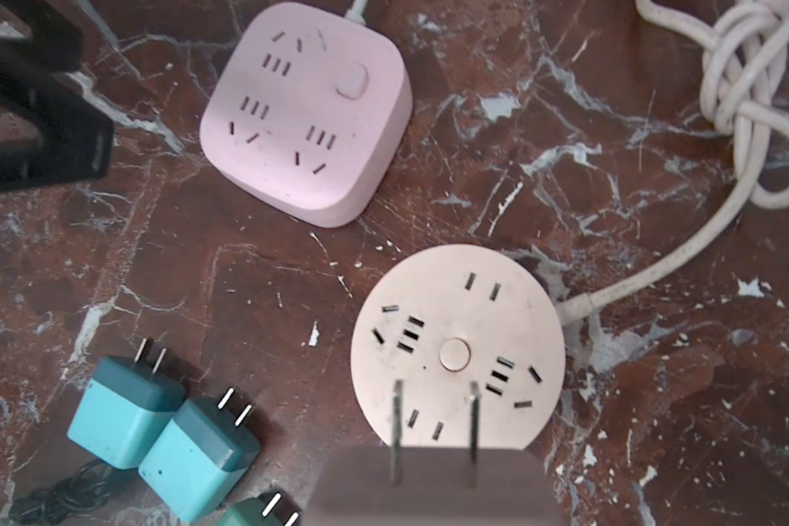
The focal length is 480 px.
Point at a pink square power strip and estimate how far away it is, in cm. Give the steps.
Location: (310, 105)
Opposite edges: (265, 200), (353, 23)
Size in the image = √((353 − 265)² + (200 − 23)²) = 198 px
Real size ≈ 10.1 cm
Distance from the camera = focal length × real size ÷ size in the image = 480 × 10.1 ÷ 198 = 24.5 cm
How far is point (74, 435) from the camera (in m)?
0.25
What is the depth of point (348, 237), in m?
0.27
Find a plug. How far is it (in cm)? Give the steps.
Location: (129, 402)
Opposite edges: (92, 377), (164, 426)
Size in the image = √((164 − 92)² + (426 − 377)²) = 87 px
Real size ≈ 4.5 cm
Distance from the camera = focal length × real size ÷ size in the image = 480 × 4.5 ÷ 87 = 24.8 cm
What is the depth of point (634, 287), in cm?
22.9
